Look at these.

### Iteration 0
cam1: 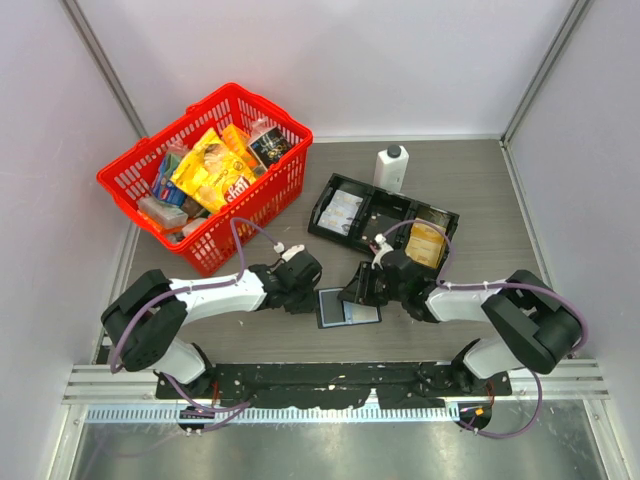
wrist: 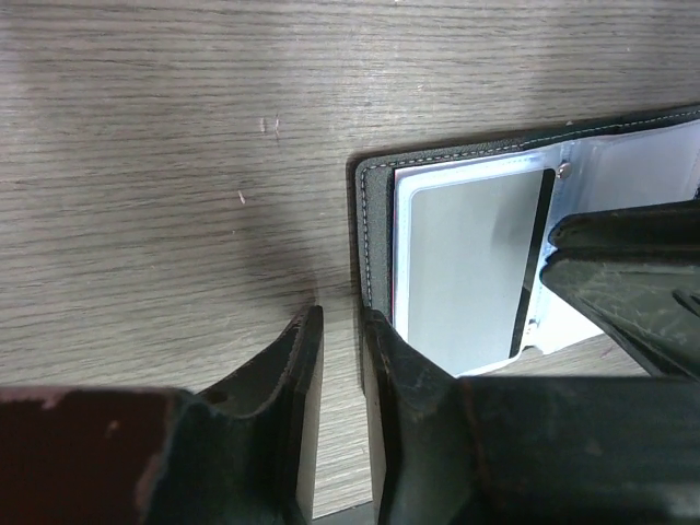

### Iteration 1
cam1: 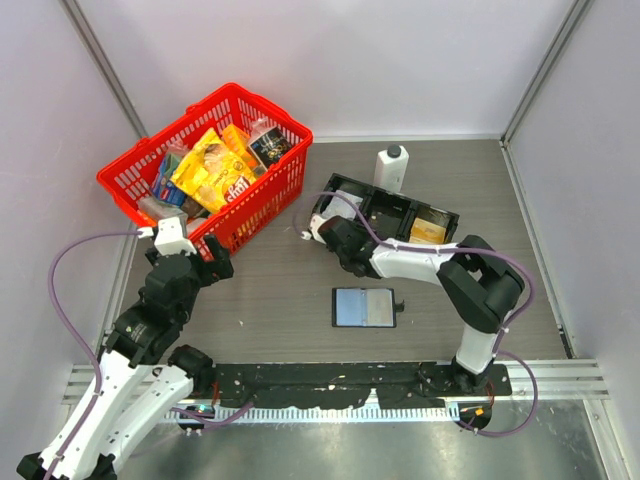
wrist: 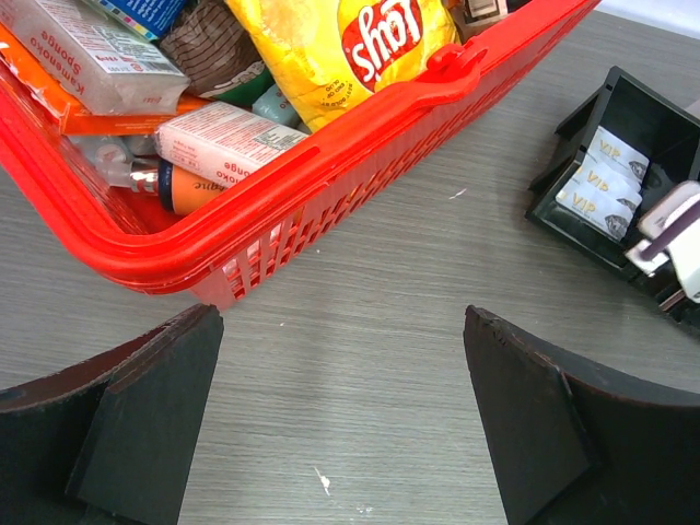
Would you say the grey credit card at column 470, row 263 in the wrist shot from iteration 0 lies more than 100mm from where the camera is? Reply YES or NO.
YES

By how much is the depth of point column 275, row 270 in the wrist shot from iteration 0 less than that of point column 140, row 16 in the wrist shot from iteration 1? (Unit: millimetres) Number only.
128

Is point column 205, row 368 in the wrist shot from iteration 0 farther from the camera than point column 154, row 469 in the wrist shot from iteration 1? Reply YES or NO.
YES

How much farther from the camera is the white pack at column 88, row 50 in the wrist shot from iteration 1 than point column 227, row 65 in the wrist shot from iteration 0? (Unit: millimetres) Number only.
134

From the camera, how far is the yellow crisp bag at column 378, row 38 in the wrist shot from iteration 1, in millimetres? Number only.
302

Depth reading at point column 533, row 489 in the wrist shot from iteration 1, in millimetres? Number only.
95

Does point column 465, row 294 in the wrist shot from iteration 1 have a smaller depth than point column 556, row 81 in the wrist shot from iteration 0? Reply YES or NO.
NO

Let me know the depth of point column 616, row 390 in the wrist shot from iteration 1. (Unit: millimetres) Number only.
76

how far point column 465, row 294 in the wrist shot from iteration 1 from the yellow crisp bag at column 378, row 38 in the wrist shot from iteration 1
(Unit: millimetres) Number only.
229

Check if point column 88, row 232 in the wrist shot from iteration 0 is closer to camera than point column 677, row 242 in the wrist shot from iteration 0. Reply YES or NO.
YES

